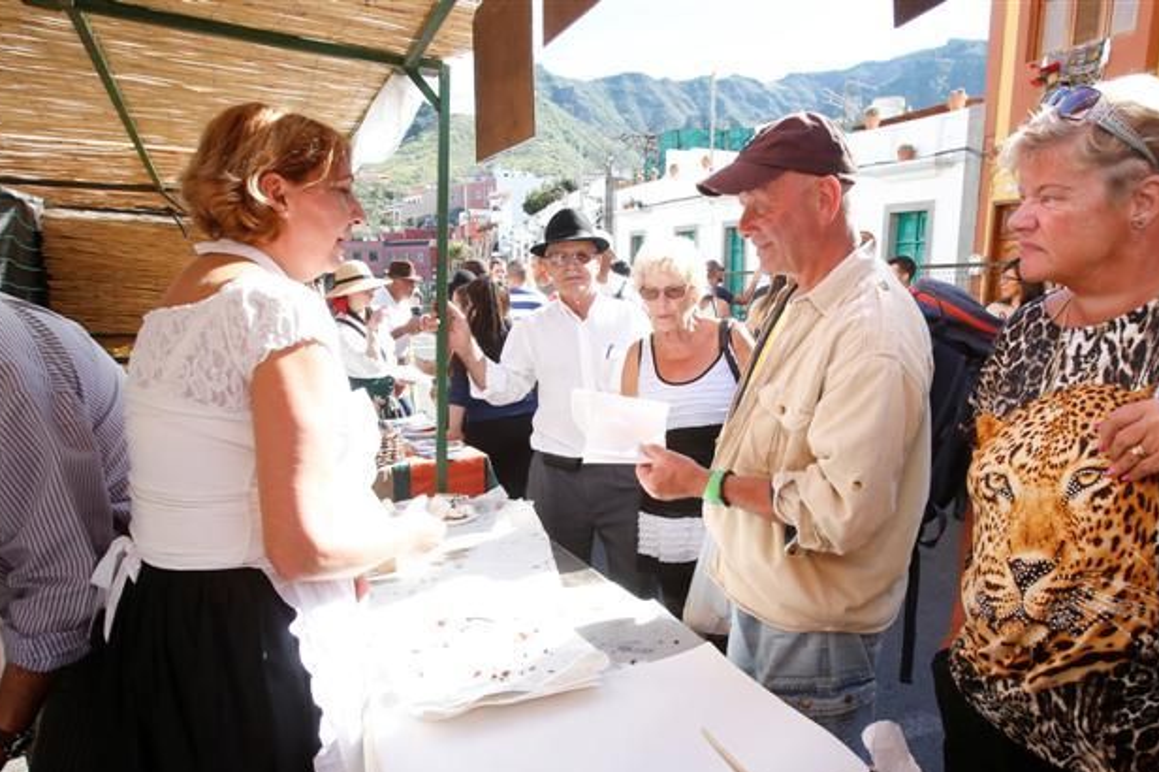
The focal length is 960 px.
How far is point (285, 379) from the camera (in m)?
1.100
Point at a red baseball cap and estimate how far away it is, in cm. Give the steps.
Pixel: (785, 155)
Edge pixels: (698, 183), (843, 138)
Size in the image = √((843 - 698)² + (183 - 138)²) = 152 px
Physical size ≈ 21.6 cm
Distance = focal length · physical size / size in the image = 960 · 21.6 / 152 = 136.4 cm
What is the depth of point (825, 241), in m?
1.404
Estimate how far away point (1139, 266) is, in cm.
110.0
